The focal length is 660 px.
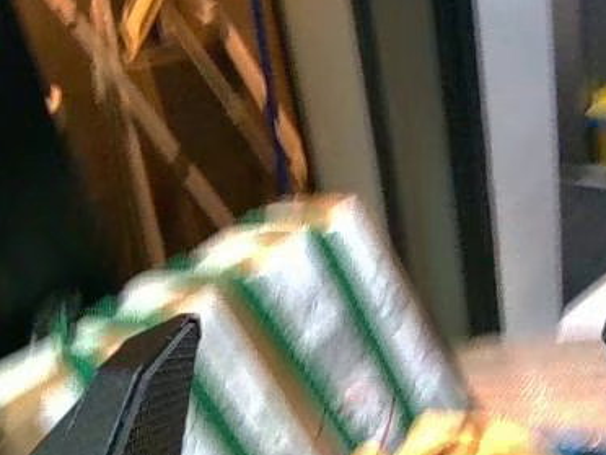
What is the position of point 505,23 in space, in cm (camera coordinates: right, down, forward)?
(30.8, -30.8, 98.8)

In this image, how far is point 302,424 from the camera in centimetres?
34.7

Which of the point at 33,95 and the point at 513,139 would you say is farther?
the point at 513,139

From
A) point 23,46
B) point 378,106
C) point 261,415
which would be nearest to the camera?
point 261,415

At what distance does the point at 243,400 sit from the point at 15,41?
0.282 m

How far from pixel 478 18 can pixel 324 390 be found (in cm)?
75.7

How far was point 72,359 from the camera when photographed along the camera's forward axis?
31.1 cm

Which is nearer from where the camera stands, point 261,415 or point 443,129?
point 261,415

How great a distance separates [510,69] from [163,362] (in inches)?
39.93

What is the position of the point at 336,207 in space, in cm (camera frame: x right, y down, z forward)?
(2.1, -1.2, 40.8)

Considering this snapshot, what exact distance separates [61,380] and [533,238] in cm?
95.0

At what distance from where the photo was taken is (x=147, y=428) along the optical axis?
8.2cm

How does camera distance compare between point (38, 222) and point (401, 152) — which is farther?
point (401, 152)

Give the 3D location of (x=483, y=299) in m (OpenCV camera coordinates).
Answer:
(0.301, 0.119, 1.080)

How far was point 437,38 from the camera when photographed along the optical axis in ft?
3.170

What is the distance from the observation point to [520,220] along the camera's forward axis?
1075mm

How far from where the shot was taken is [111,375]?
8.5cm

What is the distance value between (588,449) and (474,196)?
75.4 centimetres

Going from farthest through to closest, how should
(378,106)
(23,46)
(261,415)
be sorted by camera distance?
1. (378,106)
2. (23,46)
3. (261,415)

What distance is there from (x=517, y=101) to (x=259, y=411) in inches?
32.77

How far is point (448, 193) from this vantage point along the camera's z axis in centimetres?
104.7

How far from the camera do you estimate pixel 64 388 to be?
29.3cm

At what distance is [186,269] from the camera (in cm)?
38.6
